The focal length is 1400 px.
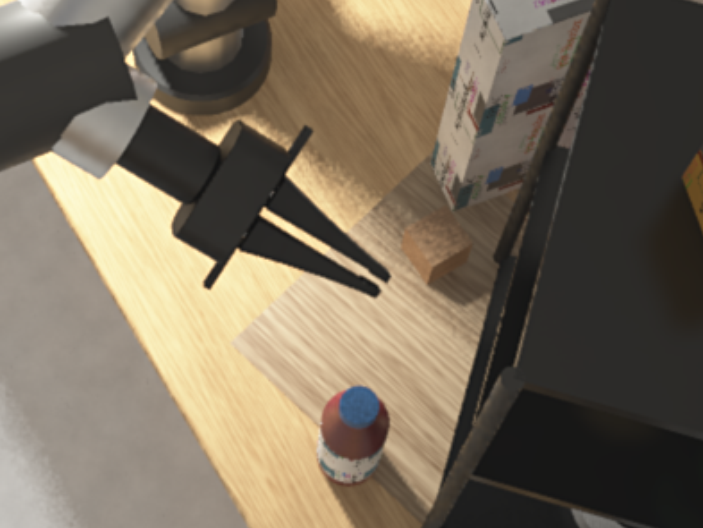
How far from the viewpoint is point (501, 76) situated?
106.6cm

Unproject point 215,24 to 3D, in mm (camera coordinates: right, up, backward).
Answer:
(-115, 203, -1198)

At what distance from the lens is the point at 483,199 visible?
4.223ft

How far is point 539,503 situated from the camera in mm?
1176

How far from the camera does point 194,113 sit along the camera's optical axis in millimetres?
1301

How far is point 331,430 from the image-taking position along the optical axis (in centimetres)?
108.0

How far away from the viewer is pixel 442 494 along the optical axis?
101.6 cm

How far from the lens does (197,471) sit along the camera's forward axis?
1.929 m

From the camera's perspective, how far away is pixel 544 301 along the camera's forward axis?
78.9 centimetres

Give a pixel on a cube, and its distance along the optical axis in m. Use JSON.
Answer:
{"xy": [437, 244], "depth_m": 1.226}
